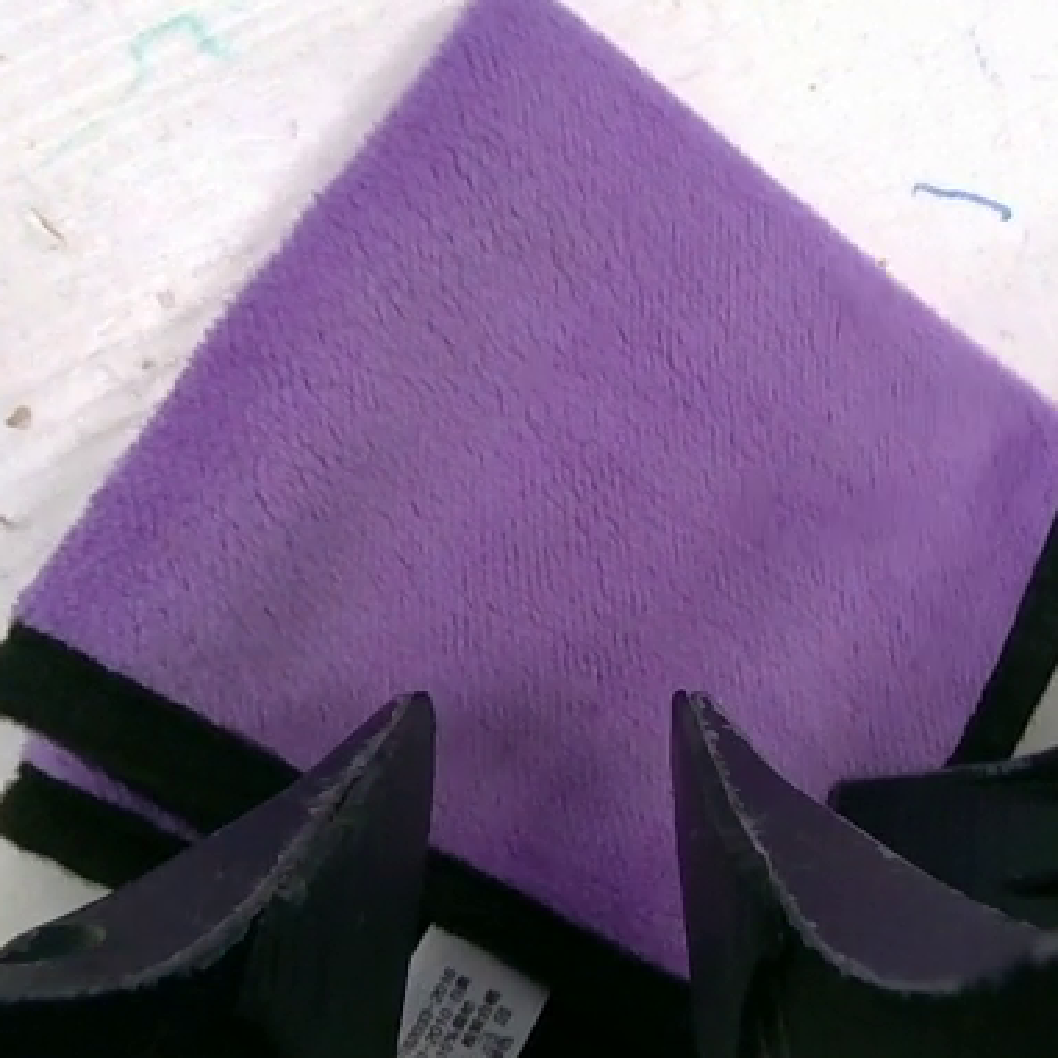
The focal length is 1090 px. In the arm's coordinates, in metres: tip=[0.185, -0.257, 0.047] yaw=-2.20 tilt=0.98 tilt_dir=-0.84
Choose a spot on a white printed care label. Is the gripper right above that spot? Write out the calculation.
White printed care label: pixel (470, 1014)
Spot straight below the gripper: (517, 701)
Offset right in the image ≈ -0.007 m
Offset up in the image ≈ -0.046 m
Image right, in the arm's axes = (cos(yaw), sin(yaw)) = (cos(-2.20), sin(-2.20)) = (-0.589, -0.808)
Image up, in the arm's axes = (-sin(yaw), cos(yaw)) = (0.808, -0.589)
Move = offset right · image right + offset up · image up = -0.007 · (-0.589, -0.808) + (-0.046) · (0.808, -0.589) = (-0.033, 0.033) m
Goal = tip + move = (0.185, -0.257) + (-0.033, 0.033) = (0.152, -0.224) m
Length of the move = √((-0.033)² + 0.033²) = 0.047 m
Lined up (within 0.02 m)? 0.047 ≥ 0.02, so no
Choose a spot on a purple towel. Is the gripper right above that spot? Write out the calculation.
Purple towel: pixel (562, 437)
Spot straight below the gripper: (517, 701)
Offset right in the image ≈ 0.007 m
Offset up in the image ≈ 0.042 m
Image right, in the arm's axes = (cos(yaw), sin(yaw)) = (cos(-2.20), sin(-2.20)) = (-0.589, -0.808)
Image up, in the arm's axes = (-sin(yaw), cos(yaw)) = (0.808, -0.589)
Move = offset right · image right + offset up · image up = 0.007 · (-0.589, -0.808) + 0.042 · (0.808, -0.589) = (0.030, -0.030) m
Goal = tip + move = (0.185, -0.257) + (0.030, -0.030) = (0.215, -0.287) m
Length of the move = √(0.030² + (-0.030)²) = 0.042 m
Lined up (within 0.02 m)? 0.042 ≥ 0.02, so no
